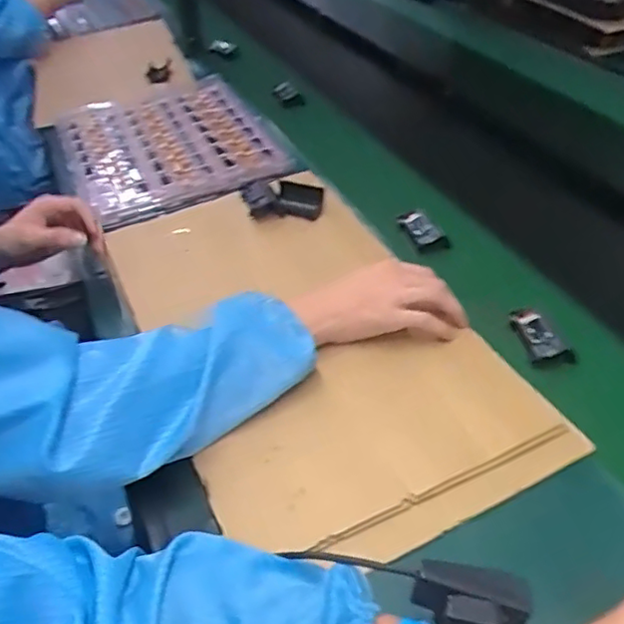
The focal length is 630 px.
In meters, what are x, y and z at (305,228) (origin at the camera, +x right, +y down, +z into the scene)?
(-0.008, -0.109, 0.829)

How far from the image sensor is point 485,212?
148.0 cm

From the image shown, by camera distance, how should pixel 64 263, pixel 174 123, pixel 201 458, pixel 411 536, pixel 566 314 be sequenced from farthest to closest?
pixel 64 263, pixel 174 123, pixel 566 314, pixel 201 458, pixel 411 536

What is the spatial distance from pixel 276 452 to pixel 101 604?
20.2 centimetres

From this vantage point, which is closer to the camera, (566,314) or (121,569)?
(121,569)

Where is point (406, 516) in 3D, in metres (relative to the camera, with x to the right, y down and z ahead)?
(0.074, 0.161, 0.497)

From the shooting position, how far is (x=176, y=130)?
103.9cm

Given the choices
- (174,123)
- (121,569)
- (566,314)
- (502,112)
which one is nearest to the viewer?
(121,569)

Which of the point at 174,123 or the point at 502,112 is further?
the point at 502,112

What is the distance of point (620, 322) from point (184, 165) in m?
0.680

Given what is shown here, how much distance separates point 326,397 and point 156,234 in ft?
1.294

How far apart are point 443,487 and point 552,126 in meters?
1.054

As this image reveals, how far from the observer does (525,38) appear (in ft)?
5.000

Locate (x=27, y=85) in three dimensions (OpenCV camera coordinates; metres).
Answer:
(-0.632, -0.504, 1.408)

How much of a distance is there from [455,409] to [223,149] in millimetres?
577

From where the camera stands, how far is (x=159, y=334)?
1.844 ft

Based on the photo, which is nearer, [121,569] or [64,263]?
[121,569]

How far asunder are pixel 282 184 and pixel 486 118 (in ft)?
2.240

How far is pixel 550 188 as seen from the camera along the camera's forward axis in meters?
1.401

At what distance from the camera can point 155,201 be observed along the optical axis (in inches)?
33.81

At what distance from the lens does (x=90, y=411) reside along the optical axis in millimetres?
494

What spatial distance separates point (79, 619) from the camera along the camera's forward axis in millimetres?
354

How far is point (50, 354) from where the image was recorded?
0.486 metres
